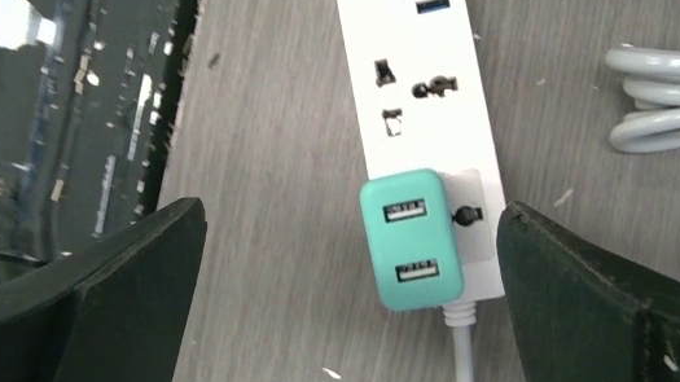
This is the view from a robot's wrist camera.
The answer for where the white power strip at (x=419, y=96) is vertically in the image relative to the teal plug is up.
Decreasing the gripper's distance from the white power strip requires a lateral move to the right.
